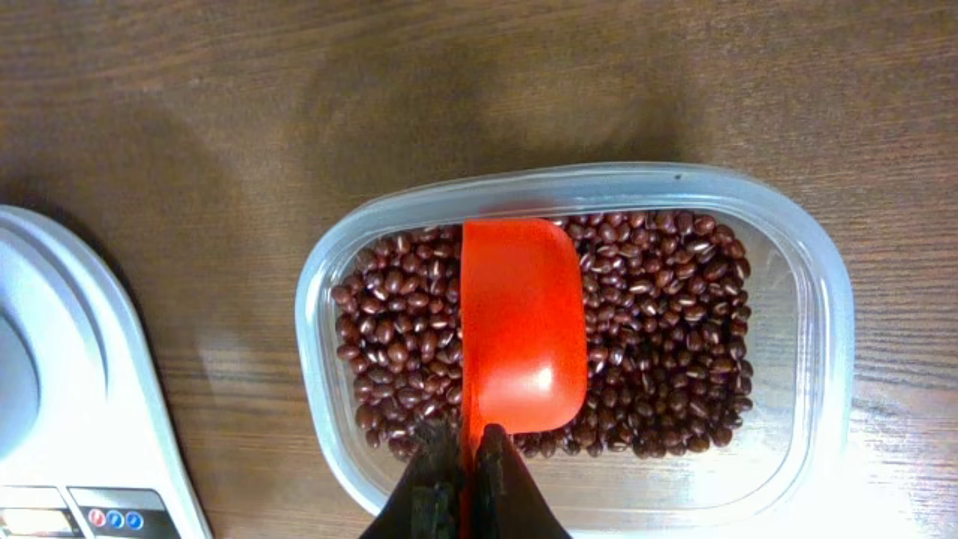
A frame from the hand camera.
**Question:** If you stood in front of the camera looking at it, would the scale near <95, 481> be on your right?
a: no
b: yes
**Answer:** b: yes

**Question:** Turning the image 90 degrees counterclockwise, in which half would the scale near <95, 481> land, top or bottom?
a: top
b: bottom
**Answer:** b: bottom

